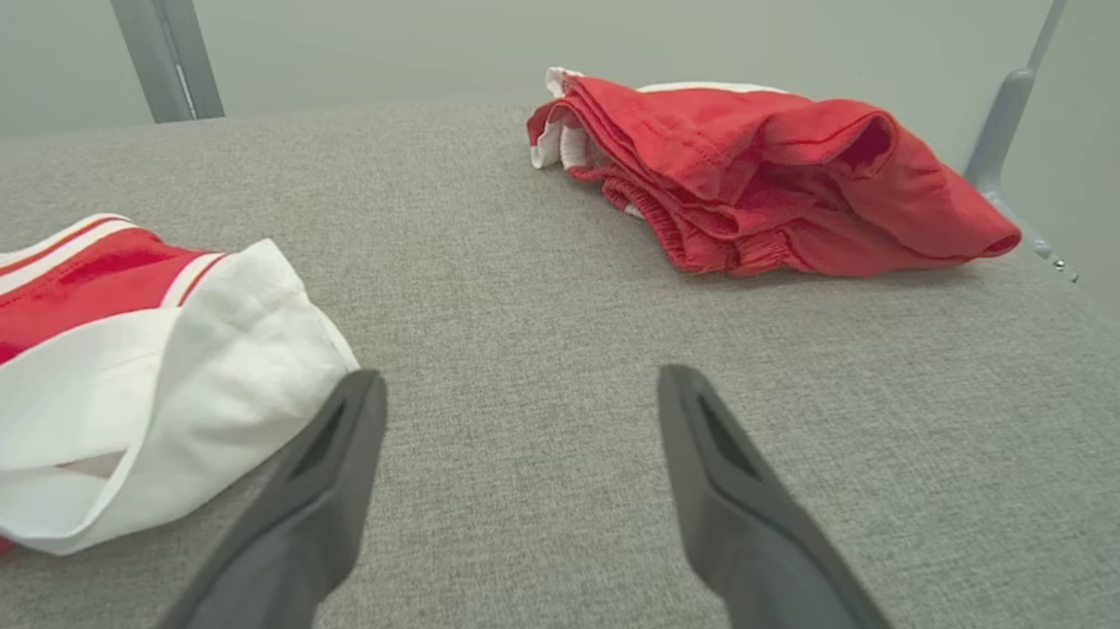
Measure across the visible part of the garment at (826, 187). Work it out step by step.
Real size ≈ 19.1 cm
Opposite edges: (535, 161), (987, 202)
Apparent size = sqrt((987 - 535)^2 + (202 - 161)^2) = 454 px
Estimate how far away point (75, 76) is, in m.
0.630
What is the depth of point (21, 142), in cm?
38.7
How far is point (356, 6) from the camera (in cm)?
63.9
